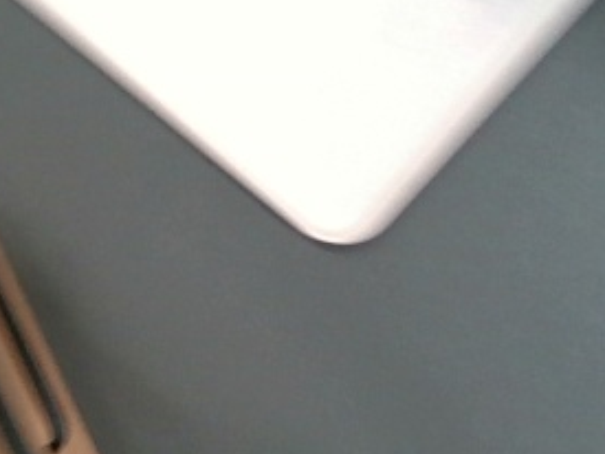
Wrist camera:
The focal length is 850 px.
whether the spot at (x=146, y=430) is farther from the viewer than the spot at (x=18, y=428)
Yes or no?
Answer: Yes
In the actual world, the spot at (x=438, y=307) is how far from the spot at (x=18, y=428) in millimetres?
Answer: About 325mm
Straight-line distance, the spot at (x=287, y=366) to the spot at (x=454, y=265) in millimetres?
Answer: About 125mm
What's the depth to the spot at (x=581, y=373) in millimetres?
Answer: About 571mm
